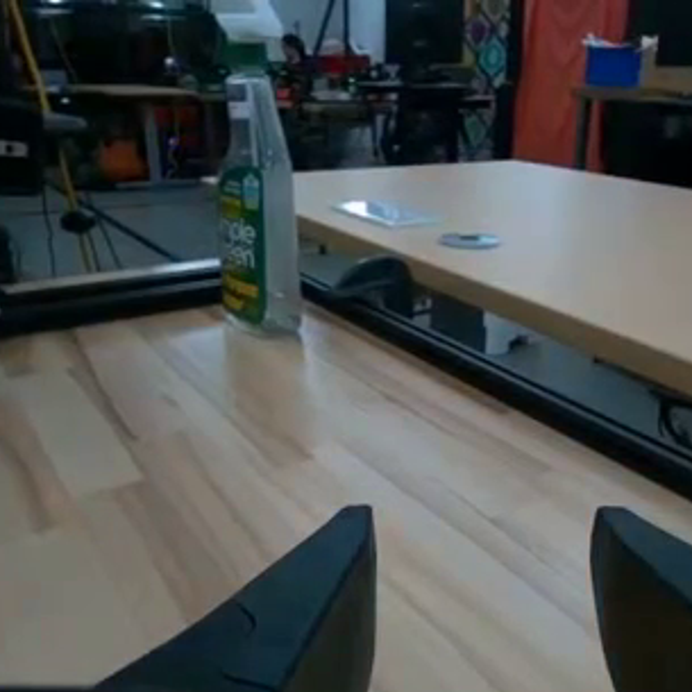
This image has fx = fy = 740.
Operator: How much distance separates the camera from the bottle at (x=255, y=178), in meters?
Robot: Estimated at 0.598 meters.
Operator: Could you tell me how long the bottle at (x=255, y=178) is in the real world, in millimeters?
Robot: I'd say 213 millimeters.
